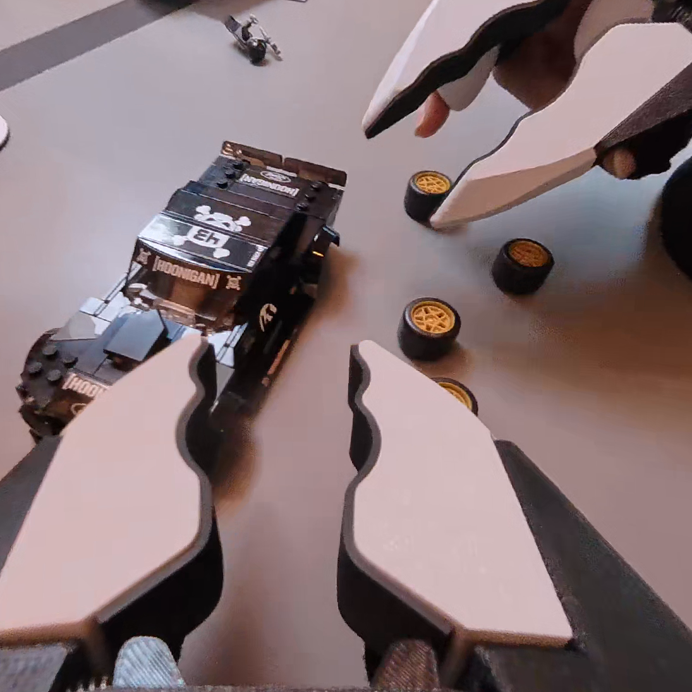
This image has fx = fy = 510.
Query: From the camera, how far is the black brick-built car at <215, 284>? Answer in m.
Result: 0.181m.
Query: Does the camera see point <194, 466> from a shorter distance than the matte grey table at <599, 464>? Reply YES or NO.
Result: YES.
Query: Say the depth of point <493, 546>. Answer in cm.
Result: 7.4cm.
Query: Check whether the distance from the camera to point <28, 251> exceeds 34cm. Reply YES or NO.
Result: NO.
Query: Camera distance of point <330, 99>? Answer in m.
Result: 0.349m.
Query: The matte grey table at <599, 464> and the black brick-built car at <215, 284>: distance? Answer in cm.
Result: 15.6cm.
